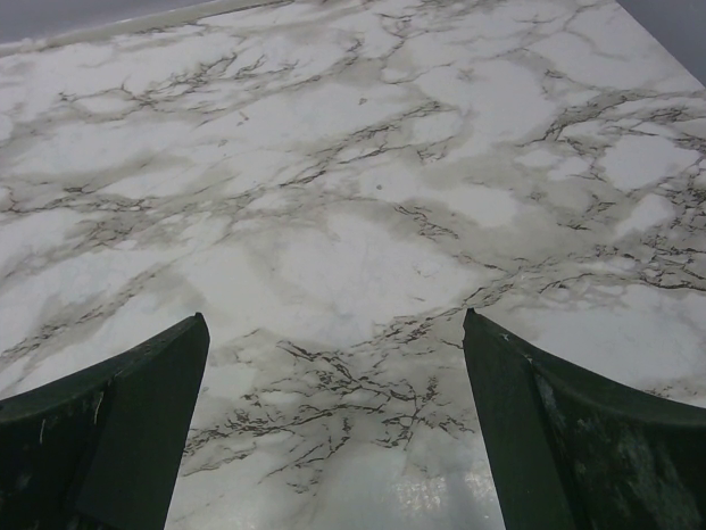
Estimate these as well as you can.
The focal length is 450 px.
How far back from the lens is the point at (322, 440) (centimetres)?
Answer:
Roughly 19.4 centimetres.
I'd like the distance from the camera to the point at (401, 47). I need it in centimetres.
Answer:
Roughly 35.4 centimetres.
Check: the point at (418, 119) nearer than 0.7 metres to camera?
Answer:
Yes.
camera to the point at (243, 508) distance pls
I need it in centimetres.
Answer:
Roughly 18.2 centimetres.
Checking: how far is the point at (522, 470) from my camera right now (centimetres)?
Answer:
Roughly 10.0 centimetres.
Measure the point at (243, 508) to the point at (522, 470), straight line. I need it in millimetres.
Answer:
Roughly 129 millimetres.
